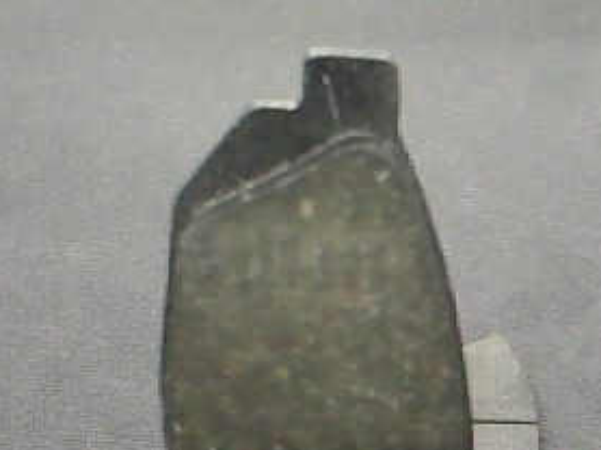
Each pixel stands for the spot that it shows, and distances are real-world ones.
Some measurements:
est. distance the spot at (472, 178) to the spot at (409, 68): 11 centimeters
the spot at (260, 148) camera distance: 13 centimeters
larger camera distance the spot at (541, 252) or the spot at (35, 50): the spot at (35, 50)
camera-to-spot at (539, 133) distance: 60 centimeters
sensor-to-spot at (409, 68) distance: 65 centimeters
